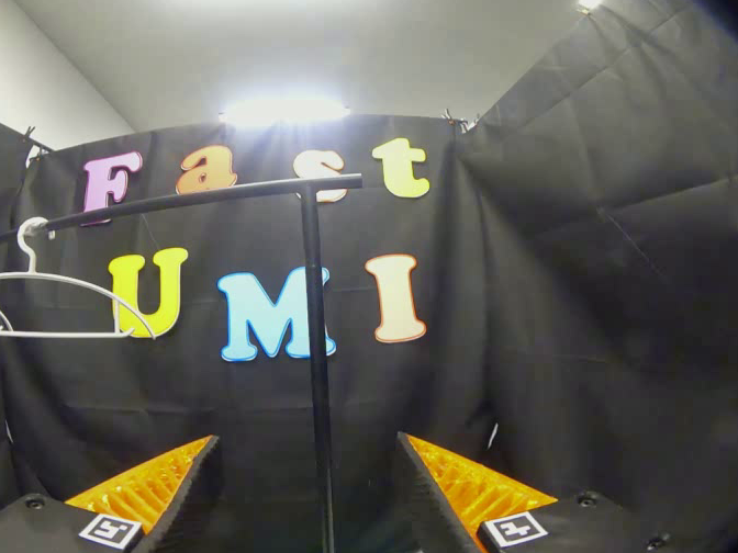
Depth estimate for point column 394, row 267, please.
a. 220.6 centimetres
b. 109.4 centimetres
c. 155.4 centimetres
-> b
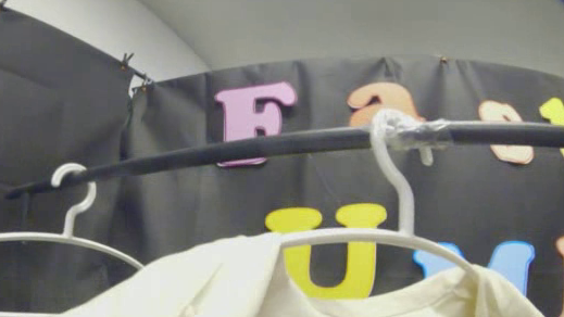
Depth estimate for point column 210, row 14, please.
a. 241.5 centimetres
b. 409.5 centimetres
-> a
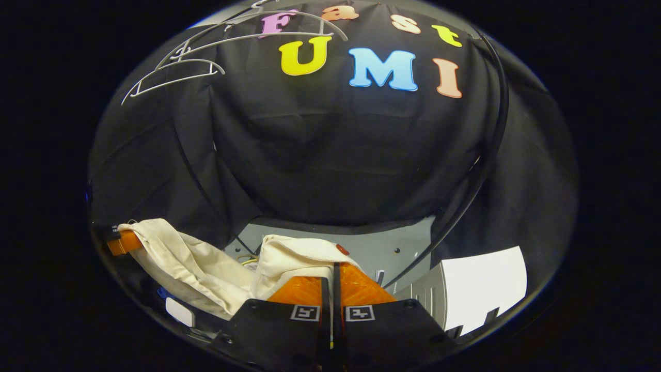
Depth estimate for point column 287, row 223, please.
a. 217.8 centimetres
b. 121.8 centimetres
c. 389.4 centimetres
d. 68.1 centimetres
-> b
